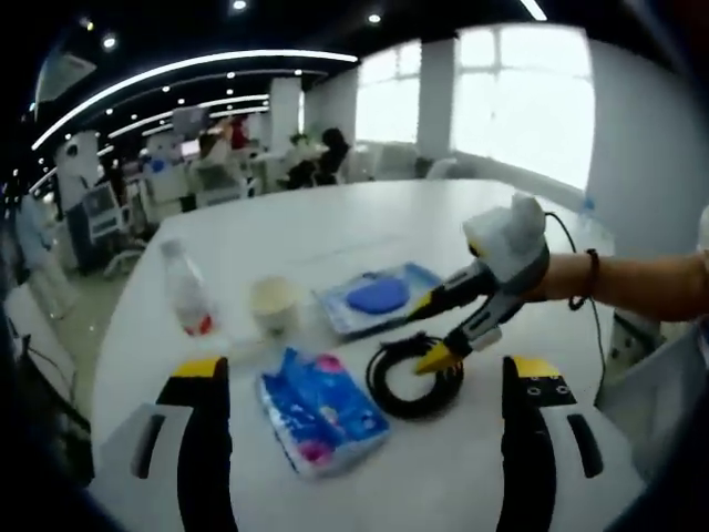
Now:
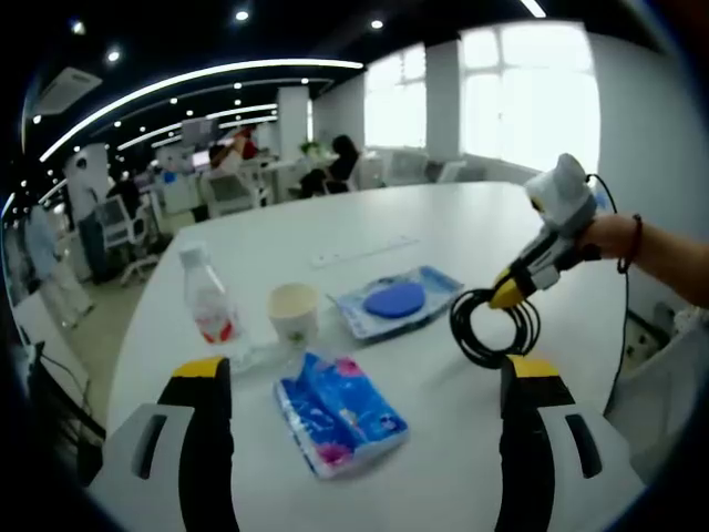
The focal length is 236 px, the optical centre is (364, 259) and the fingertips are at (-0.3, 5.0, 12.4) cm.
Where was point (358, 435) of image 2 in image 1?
[338, 433]
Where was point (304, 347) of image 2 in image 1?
[284, 342]
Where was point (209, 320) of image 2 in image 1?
[189, 313]
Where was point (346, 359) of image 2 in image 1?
[327, 355]
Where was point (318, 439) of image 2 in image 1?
[299, 436]
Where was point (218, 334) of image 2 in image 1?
[198, 327]
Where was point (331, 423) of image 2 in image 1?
[312, 421]
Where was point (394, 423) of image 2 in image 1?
[376, 422]
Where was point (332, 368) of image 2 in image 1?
[313, 364]
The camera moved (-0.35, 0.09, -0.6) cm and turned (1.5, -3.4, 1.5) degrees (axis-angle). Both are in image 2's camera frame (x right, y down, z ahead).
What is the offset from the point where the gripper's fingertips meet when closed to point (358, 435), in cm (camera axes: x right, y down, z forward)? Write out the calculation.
Match in image 1: (338, 433)
Lens distortion: too large to triangulate
Depth ≈ 16.4 cm
Right of the camera ≈ -0.5 cm
Down from the camera ≈ 15.4 cm
Offset = (right, down, depth) - fingertips = (-0.5, 15.4, 16.4) - (-0.3, 5.0, 12.4) = (-0.2, 10.4, 4.0) cm
Would closing now pinch that exact spot? no
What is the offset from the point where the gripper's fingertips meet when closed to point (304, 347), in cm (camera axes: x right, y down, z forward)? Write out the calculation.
Match in image 1: (284, 342)
Lens distortion: small
Corrected for the turn = (284, 342) rotated by (-1.5, 3.4, -1.5) degrees = (301, 349)
Parallax in x = 301 - 304 = -3 px, too small to triangulate
Depth ≈ 27.9 cm
Right of the camera ≈ -7.6 cm
Down from the camera ≈ 11.2 cm
Offset = (right, down, depth) - fingertips = (-7.6, 11.2, 27.9) - (-0.3, 5.0, 12.4) = (-7.3, 6.2, 15.5) cm
Would closing now pinch that exact spot? no
